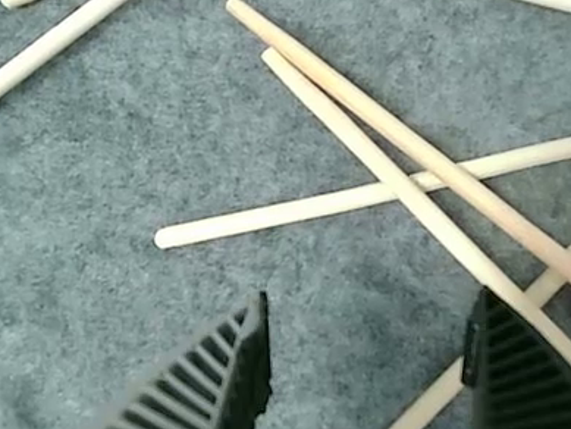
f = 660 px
[request] Is the camera more than 90 mm away from pixel (204, 83)?
[reply] yep
[request] Tell me how far it is between pixel (435, 395) and pixel (373, 137). Answer in a sentence.
[reply] The distance from pixel (435, 395) to pixel (373, 137) is 65 mm.
[request] Estimate how far from the lens pixel (435, 395) is. Answer in a sentence.
[reply] The distance from the camera to pixel (435, 395) is 145 mm.
[request] Estimate the distance between the camera and pixel (188, 65). Answer in a sentence.
[reply] Pixel (188, 65) sits 182 mm from the camera.
[request] Measure the straight-line distance from pixel (204, 83) to pixel (241, 249). Answer in a sentence.
[reply] The straight-line distance between pixel (204, 83) and pixel (241, 249) is 47 mm.
[request] In three-dimensional space, how far apart are pixel (44, 199) and pixel (188, 65)? Answer in a sentence.
[reply] The straight-line distance between pixel (44, 199) and pixel (188, 65) is 51 mm.
[request] Tell me the distance between the camera and pixel (44, 199). Answer in a sentence.
[reply] Pixel (44, 199) sits 179 mm from the camera.
[request] Camera distance of pixel (373, 137)? Answer in a sentence.
[reply] Along the camera's viewing axis, pixel (373, 137) is 168 mm out.
